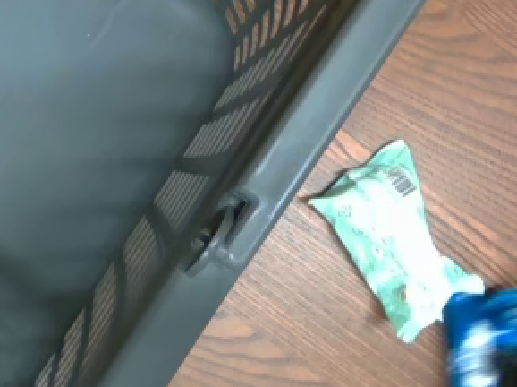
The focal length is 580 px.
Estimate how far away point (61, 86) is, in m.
0.42
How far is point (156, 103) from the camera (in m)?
0.42
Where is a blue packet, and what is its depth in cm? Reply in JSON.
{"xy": [487, 319], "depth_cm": 41.7}
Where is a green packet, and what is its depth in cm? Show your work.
Position in the image: (372, 205)
Opposite edges: (354, 168), (445, 304)
Span in the image = sqrt((445 - 354)^2 + (304 - 168)^2) = 164 px
Actual span: about 12.2 cm
Depth = focal length * actual span / span in the image = 580 * 12.2 / 164 = 43.1 cm
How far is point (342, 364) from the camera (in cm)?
43.7
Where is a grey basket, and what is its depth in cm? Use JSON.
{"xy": [86, 38], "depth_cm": 41.7}
